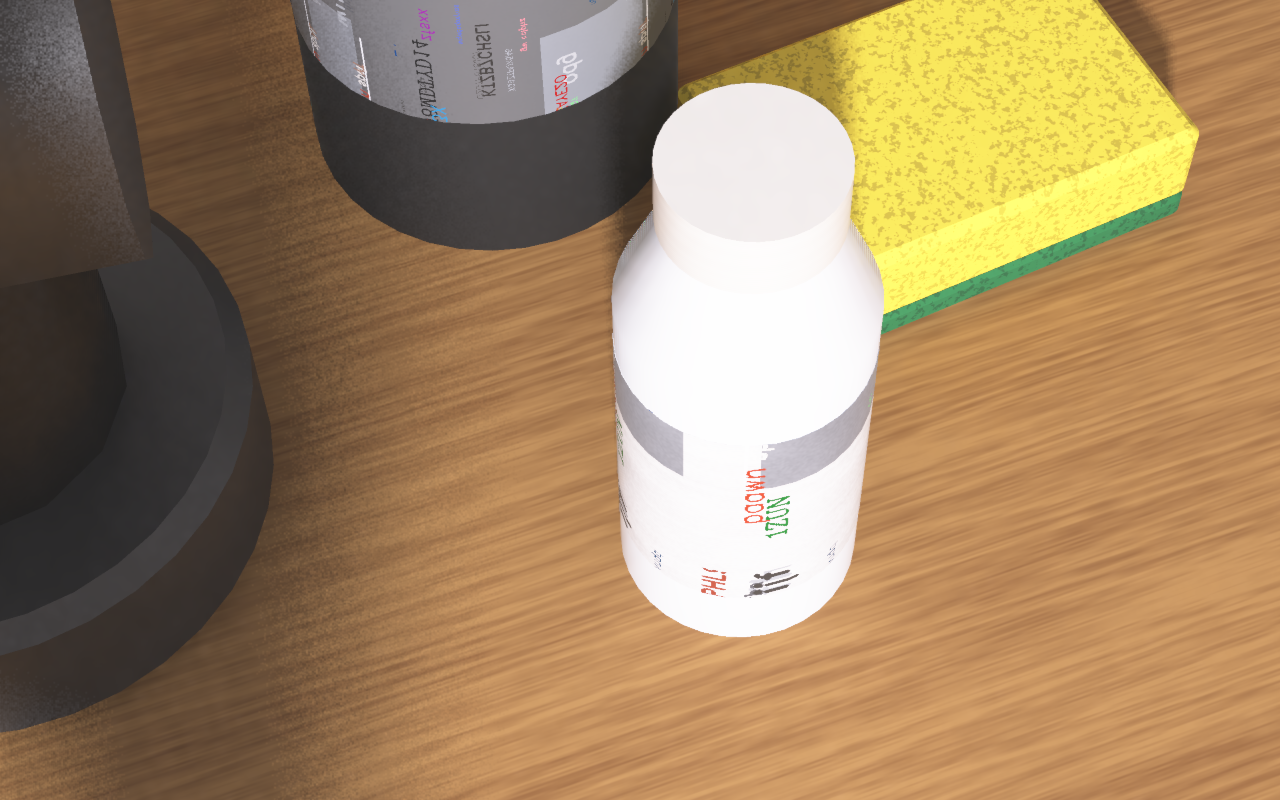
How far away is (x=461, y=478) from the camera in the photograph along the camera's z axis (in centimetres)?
46.0

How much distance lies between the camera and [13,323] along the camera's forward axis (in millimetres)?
381

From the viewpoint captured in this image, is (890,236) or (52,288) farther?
(890,236)

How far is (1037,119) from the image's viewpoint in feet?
1.549

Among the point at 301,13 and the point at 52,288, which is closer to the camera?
the point at 52,288

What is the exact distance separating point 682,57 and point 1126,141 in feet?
0.327

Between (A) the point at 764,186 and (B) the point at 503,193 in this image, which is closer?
(A) the point at 764,186

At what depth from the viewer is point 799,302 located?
1.204ft

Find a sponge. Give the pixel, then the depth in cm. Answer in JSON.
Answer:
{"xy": [986, 137], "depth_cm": 47.0}

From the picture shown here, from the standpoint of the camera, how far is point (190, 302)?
0.440 metres

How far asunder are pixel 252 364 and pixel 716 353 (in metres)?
0.107

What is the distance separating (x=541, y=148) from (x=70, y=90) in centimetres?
15.2

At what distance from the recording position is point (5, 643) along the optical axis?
40.6 cm

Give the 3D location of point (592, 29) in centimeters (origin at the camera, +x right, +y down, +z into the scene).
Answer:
(-0.9, -6.8, 44.4)

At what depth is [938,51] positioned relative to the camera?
1.581ft

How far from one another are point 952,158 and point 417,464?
0.388 ft

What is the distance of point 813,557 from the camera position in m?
0.424

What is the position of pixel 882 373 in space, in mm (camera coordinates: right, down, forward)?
(47, -5, 472)
